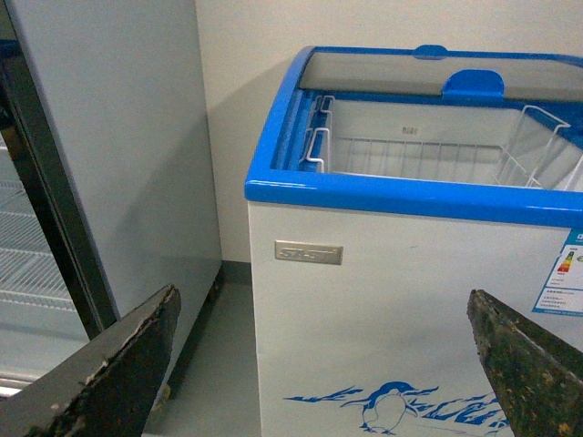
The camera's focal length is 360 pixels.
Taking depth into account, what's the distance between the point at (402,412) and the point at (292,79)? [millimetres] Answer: 507
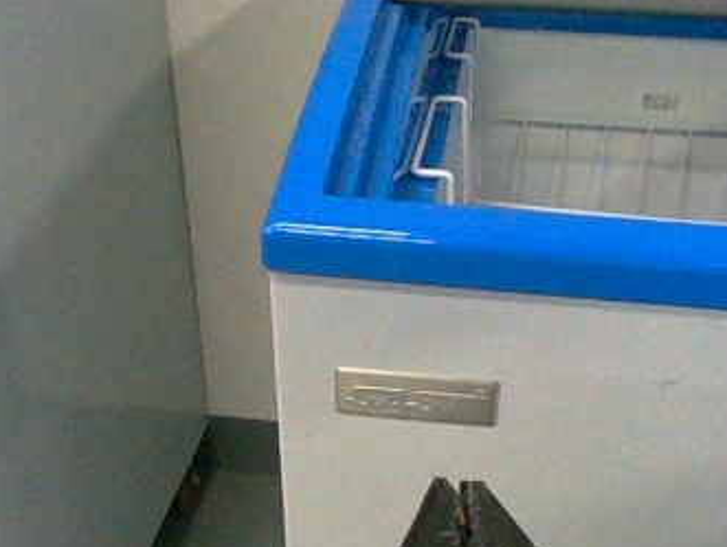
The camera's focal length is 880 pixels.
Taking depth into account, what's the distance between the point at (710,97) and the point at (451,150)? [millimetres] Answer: 393
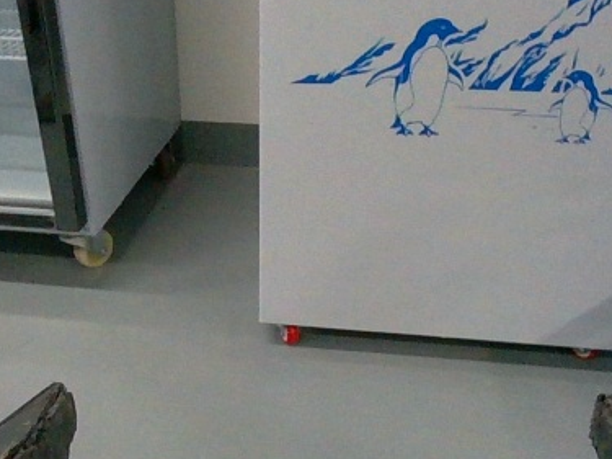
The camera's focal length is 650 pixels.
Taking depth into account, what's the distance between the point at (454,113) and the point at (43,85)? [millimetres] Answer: 526
